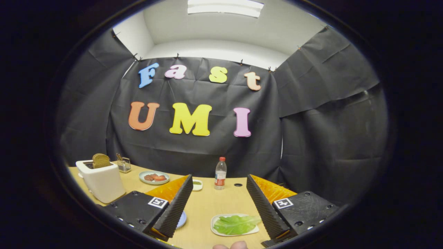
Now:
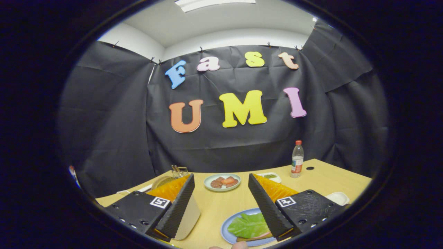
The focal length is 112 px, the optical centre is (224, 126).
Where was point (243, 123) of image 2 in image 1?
[187, 132]
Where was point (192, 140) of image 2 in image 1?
[141, 137]
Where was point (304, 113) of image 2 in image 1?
[247, 134]
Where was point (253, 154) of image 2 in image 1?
[189, 161]
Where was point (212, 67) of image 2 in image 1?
[177, 76]
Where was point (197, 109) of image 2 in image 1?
[152, 111]
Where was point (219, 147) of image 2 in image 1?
[161, 149]
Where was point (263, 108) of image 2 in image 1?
[208, 123]
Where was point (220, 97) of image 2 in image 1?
[173, 105]
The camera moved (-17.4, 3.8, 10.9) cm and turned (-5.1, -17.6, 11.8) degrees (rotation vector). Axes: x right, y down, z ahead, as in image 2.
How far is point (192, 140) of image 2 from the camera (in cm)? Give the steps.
Same point in image 1: (141, 137)
Lens distortion: too large to triangulate
Depth ≈ 87.8 cm
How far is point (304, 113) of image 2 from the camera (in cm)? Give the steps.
Same point in image 1: (247, 134)
Lens distortion: too large to triangulate
Depth ≈ 77.3 cm
